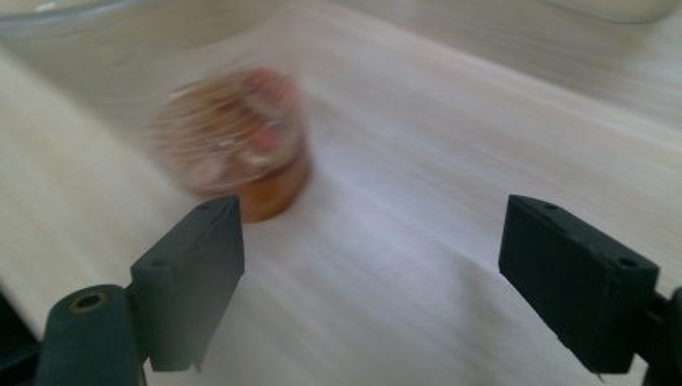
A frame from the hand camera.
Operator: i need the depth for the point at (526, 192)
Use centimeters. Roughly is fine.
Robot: 15 centimeters
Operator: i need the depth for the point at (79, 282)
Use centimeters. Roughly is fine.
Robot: 14 centimeters
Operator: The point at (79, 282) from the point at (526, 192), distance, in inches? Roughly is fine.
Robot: 7 inches
